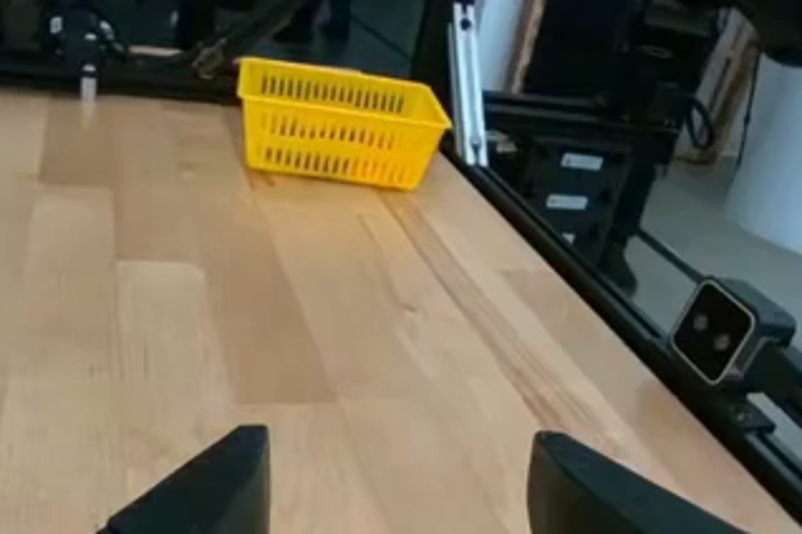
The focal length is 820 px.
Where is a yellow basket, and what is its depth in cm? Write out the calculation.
Location: (341, 124)
Opposite edges: (245, 112), (437, 138)
Apparent size = sqrt((437 - 245)^2 + (138 - 112)^2) = 194 px
Actual size ≈ 13.9 cm
Depth = focal length * actual size / apparent size = 820 * 13.9 / 194 = 58.8 cm
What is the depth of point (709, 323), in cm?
42.5
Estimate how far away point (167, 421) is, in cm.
33.4
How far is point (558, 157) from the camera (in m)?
0.777
